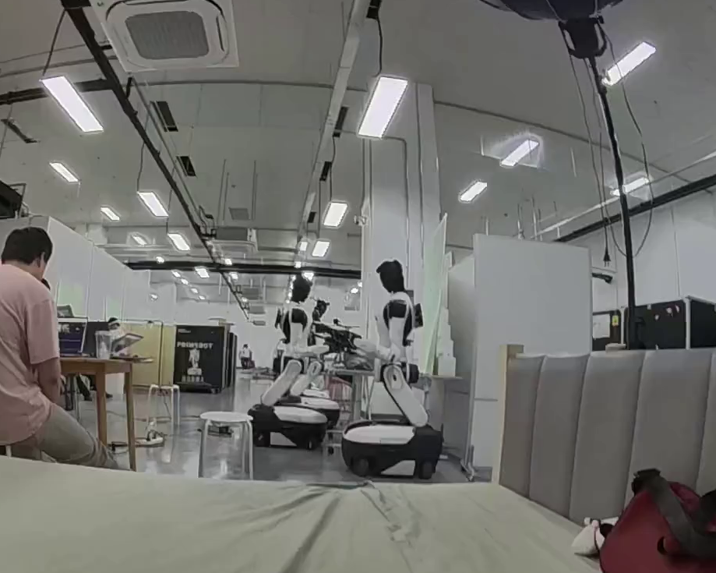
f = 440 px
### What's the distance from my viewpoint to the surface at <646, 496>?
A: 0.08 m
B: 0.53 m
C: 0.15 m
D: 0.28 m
B

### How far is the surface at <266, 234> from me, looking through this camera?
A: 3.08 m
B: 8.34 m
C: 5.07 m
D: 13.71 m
B

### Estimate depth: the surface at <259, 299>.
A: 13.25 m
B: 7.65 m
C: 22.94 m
B

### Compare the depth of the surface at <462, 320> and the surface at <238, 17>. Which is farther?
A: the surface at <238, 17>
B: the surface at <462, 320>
A

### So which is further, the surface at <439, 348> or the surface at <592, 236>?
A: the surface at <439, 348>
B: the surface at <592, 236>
B

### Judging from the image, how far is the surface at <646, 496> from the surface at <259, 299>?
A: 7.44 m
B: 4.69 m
A

